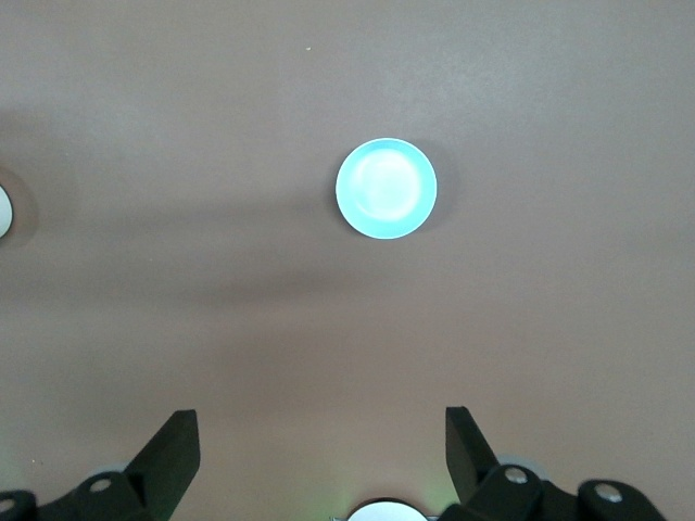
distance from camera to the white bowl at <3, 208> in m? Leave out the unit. 0.560
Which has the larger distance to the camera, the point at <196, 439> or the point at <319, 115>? point at <319, 115>
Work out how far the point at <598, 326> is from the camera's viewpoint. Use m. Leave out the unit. 0.578
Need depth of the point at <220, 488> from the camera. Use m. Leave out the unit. 0.707
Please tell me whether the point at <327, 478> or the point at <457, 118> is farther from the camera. point at <327, 478>
